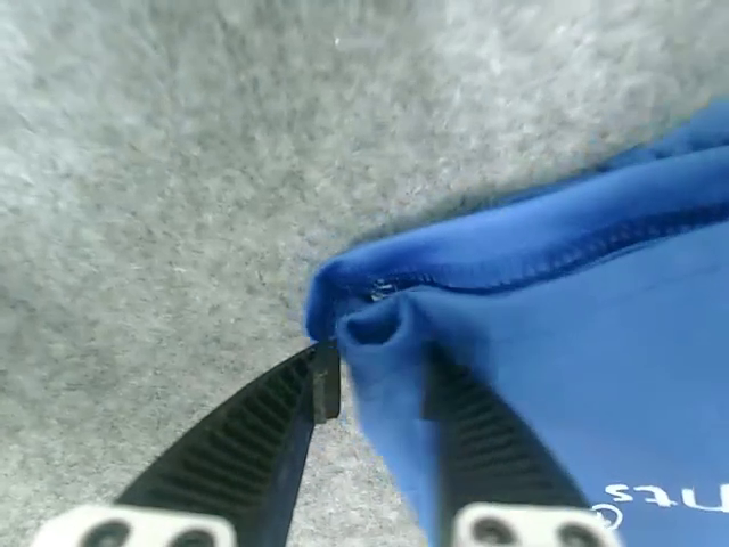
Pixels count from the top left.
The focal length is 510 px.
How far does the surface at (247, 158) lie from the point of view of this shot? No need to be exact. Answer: Roughly 121 mm.
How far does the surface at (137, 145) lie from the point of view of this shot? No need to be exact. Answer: Roughly 121 mm.
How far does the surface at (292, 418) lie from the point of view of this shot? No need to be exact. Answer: Roughly 103 mm.
